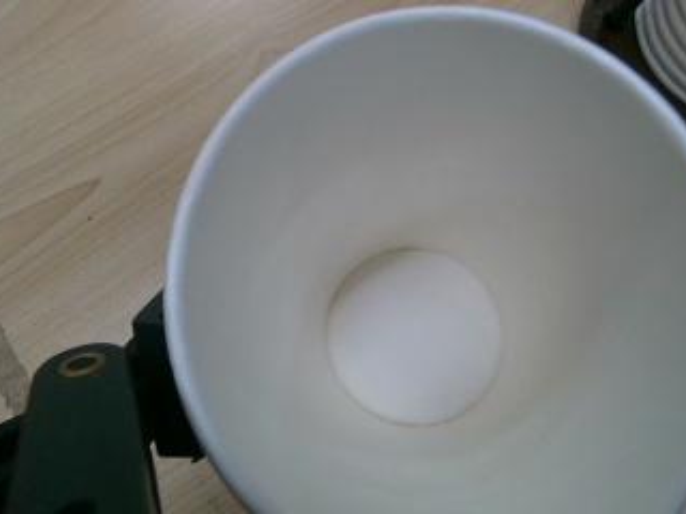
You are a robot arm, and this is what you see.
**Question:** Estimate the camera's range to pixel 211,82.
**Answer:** 16.9 centimeters.

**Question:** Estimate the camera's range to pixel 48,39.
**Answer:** 17.5 centimeters.

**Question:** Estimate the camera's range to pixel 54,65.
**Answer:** 17.2 centimeters.

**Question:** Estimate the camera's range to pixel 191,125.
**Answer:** 16.5 centimeters.

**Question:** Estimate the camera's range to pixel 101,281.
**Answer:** 15.1 centimeters.

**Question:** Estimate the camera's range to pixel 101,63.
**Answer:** 17.2 centimeters.

